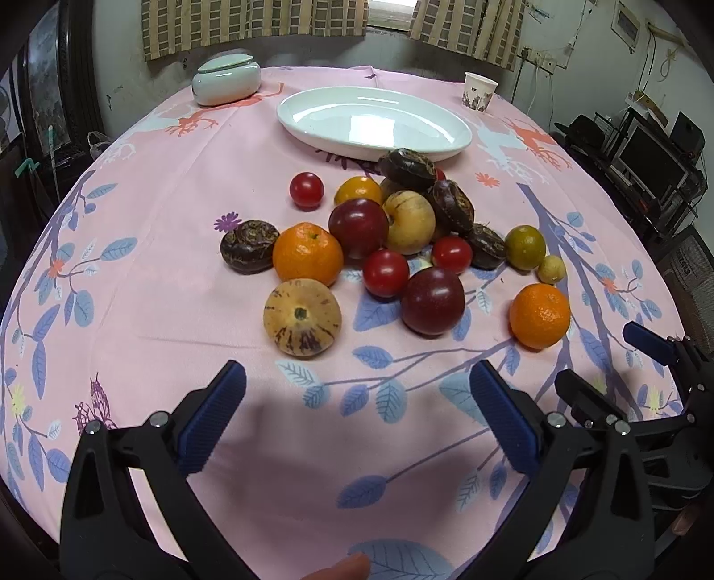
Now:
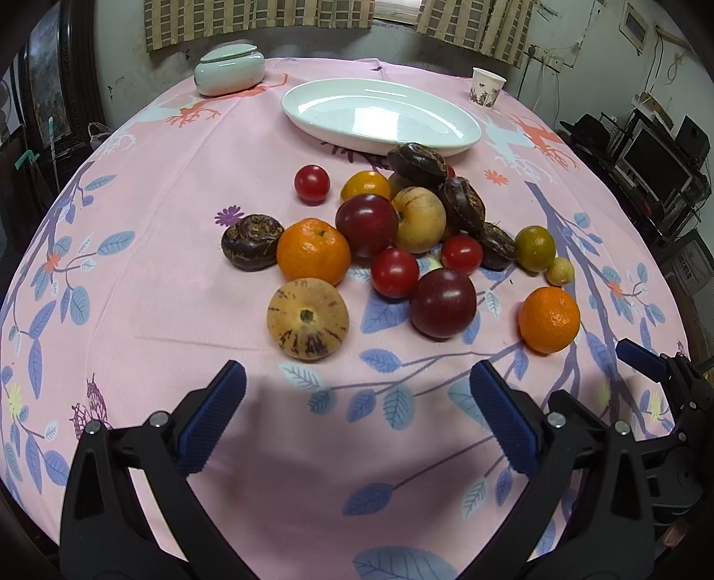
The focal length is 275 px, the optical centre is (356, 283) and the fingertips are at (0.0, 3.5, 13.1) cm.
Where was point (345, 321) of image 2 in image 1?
[337, 319]
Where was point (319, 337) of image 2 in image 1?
[312, 333]
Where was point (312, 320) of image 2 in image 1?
[305, 317]
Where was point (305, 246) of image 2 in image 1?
[298, 248]
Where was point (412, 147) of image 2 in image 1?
[401, 153]
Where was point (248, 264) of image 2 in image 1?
[245, 267]
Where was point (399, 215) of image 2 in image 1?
[390, 218]
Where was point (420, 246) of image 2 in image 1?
[410, 248]
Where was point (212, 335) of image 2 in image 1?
[212, 334]
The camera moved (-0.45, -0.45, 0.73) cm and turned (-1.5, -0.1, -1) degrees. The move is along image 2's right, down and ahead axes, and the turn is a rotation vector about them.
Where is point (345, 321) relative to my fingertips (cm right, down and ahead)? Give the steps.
Same point in image 1: (337, 319)
Lens distortion: small
Without the rotation = (337, 319) rotated by (1.5, 0.1, 1) degrees = (337, 311)
Disparity in y = 311 - 321 = -10 px
Pixels from centre = 311 - 283 = 28 px
Depth = (focal length · move down - pixels from centre · move ahead) / disparity = (275 · (-0.45) - 28 · 0.73) / (-10) = (-123.75 - 20.44) / (-10) = -144.19 / (-10) = 14.4 cm
Right of the camera = (x - centre x) · depth / focal length = (345 - 356) · 14.4 / 275 = -0.6 cm
Down from the camera = (y - centre y) · depth / focal length = (321 - 283) · 14.4 / 275 = 2.0 cm
From the fingertips = (right, down, depth) - fingertips = (-0.6, 2.0, 14.4) - (0.0, 3.5, 13.1) = (-0.6, -1.5, 1.3) cm
If I closed now, would that point be between the fingertips? no
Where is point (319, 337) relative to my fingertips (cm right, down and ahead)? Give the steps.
Same point in image 1: (312, 333)
Lens distortion: small
Without the rotation = (312, 333) rotated by (1.5, 0.1, 1) degrees = (312, 325)
Disparity in y = 325 - 337 = -12 px
Pixels from centre = 325 - 283 = 42 px
Depth = (focal length · move down - pixels from centre · move ahead) / disparity = (275 · (-0.45) - 42 · 0.73) / (-12) = (-123.75 - 30.66) / (-12) = -154.41 / (-12) = 12.9 cm
Right of the camera = (x - centre x) · depth / focal length = (319 - 356) · 12.9 / 275 = -1.7 cm
Down from the camera = (y - centre y) · depth / focal length = (337 - 283) · 12.9 / 275 = 2.5 cm
From the fingertips = (right, down, depth) - fingertips = (-1.7, 2.5, 12.9) - (0.0, 3.5, 13.1) = (-1.7, -1.0, -0.2) cm
If I closed now, would that point be between the fingertips? yes
